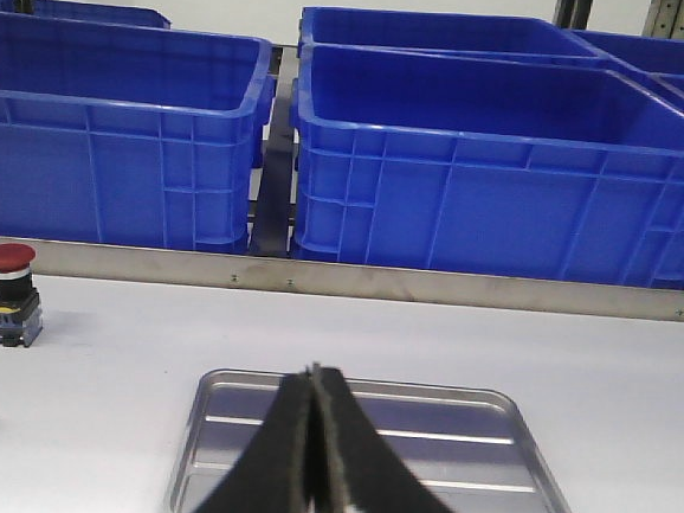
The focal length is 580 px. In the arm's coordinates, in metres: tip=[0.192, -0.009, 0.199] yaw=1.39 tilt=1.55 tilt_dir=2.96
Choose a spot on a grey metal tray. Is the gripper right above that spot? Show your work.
Grey metal tray: pixel (471, 453)
Going straight down, the gripper lands: below the picture
Gap right in the picture ≈ 0.119 m
Gap up in the picture ≈ 0.224 m
Picture right, in the arm's axes = (cos(yaw), sin(yaw)) = (cos(1.39), sin(1.39)) = (0.180, 0.984)
Picture up, in the arm's axes = (-sin(yaw), cos(yaw)) = (-0.984, 0.180)
Move = gap right · picture right + gap up · picture up = 0.119 · (0.180, 0.984) + 0.224 · (-0.984, 0.180) = (-0.199, 0.157) m
Goal = tip + move = (0.192, -0.009) + (-0.199, 0.157) = (-0.007, 0.148) m
Distance to move = √((-0.199)² + 0.157²) = 0.253 m
Lined up (within 0.02 m)? 0.253 ≥ 0.02, so no
